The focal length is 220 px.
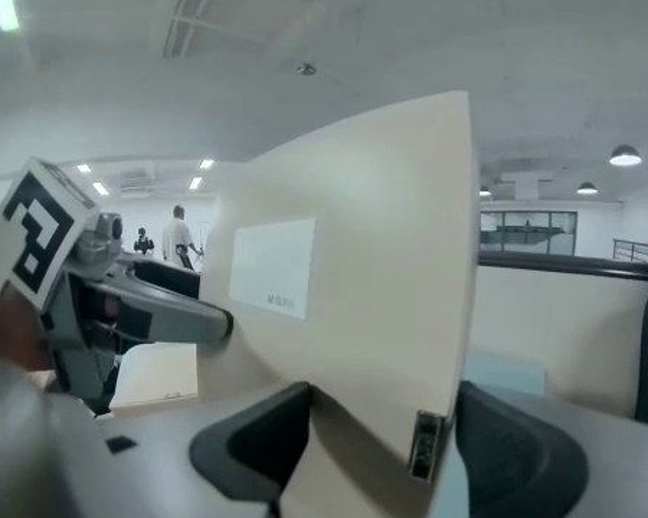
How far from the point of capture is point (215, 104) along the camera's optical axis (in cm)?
242.6

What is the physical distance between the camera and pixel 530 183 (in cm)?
392.2

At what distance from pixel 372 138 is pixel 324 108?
154.35 inches

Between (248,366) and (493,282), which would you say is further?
(493,282)

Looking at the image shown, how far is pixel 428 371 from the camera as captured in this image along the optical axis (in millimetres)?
74

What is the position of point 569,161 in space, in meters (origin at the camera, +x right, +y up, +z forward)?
(6.201, 2.850, 3.129)

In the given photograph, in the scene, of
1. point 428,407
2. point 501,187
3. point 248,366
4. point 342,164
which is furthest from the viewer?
point 501,187

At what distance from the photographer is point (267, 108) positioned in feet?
9.203

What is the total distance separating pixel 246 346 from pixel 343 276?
8.7 centimetres

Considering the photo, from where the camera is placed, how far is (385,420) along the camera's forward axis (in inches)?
3.20

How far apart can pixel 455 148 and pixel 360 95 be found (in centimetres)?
424.1

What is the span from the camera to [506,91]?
226.2 cm

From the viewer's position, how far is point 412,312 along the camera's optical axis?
0.084 meters

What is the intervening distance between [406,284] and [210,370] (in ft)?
0.595

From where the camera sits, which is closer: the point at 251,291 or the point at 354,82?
the point at 251,291

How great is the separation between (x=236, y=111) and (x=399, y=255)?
3.399m

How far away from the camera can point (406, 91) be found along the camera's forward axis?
2.989 m

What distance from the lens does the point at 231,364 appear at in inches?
6.01

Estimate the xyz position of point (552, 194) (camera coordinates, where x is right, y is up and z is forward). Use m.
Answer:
(6.182, 2.009, 3.812)

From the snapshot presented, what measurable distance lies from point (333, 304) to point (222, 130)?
3.295 metres

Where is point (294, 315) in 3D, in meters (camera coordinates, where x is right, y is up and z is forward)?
(-0.017, -0.031, 0.120)

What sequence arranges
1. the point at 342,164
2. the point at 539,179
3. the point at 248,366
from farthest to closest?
the point at 539,179 > the point at 248,366 > the point at 342,164

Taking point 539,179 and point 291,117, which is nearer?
point 291,117
